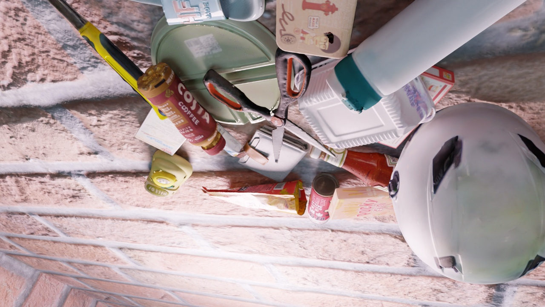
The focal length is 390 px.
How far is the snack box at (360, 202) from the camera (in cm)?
75.0
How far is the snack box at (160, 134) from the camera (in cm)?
74.3
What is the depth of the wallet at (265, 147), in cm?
73.9
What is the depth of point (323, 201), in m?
0.784
